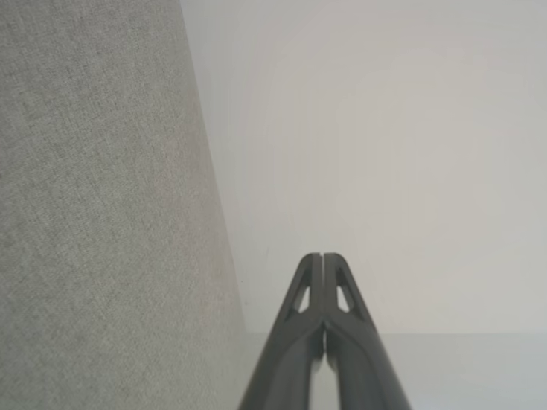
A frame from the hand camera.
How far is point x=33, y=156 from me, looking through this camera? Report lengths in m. 0.183m
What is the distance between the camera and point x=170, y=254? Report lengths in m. 0.311m
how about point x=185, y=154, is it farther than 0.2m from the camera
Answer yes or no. yes
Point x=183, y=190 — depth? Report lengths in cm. 34.1cm
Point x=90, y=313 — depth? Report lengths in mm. 216mm
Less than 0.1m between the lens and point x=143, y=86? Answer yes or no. no
